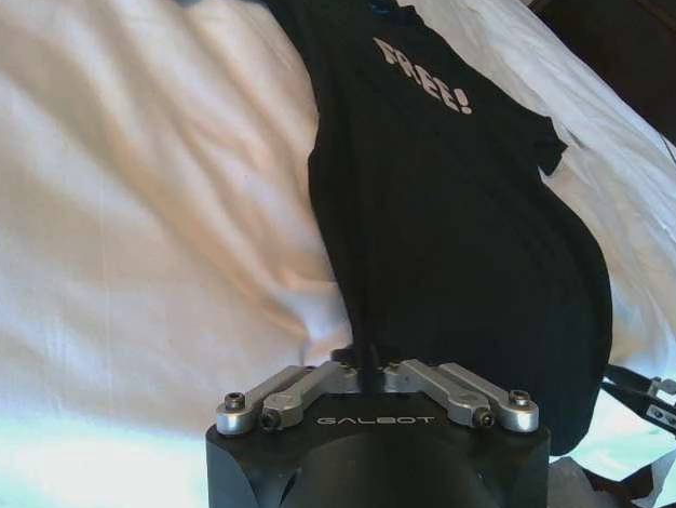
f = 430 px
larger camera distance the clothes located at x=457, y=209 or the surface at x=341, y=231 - The clothes located at x=457, y=209
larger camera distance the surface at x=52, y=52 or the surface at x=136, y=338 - The surface at x=52, y=52
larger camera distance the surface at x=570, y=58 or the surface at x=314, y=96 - The surface at x=570, y=58
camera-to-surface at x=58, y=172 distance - 175 millimeters
